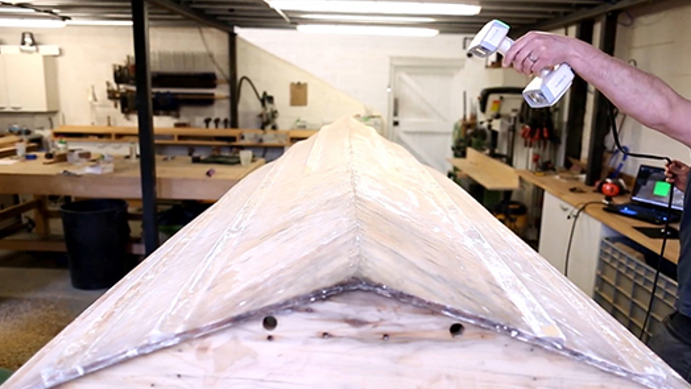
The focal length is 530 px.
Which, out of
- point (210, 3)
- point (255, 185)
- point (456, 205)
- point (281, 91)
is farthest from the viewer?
point (281, 91)

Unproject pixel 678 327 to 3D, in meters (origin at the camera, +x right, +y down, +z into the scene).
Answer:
(0.98, 0.39, 1.53)

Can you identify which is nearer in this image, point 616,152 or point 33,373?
point 33,373

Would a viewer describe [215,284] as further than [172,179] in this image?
No

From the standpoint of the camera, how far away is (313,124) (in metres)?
7.28

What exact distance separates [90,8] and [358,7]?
2.85 metres

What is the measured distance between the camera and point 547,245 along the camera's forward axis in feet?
12.3

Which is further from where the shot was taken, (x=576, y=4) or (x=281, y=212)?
(x=576, y=4)

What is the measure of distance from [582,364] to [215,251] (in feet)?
2.87

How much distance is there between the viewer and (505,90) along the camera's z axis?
18.6 ft

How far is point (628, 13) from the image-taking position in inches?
147

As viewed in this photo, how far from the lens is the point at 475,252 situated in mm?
1297

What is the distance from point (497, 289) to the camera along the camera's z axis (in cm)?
105

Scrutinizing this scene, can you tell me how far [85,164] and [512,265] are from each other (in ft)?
13.6

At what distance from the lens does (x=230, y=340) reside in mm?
920

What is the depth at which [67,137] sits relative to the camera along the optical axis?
6871 millimetres

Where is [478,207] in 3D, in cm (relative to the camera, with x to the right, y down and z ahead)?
(51, 5, 205)

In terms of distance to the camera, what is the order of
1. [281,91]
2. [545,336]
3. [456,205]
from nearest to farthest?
1. [545,336]
2. [456,205]
3. [281,91]

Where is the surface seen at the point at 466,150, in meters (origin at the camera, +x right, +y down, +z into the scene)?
(1.58, -0.57, 6.94)

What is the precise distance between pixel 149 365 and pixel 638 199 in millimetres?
2841

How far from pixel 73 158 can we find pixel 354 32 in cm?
281

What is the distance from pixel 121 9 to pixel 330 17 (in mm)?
2053

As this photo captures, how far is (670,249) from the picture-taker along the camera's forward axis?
2.24 m
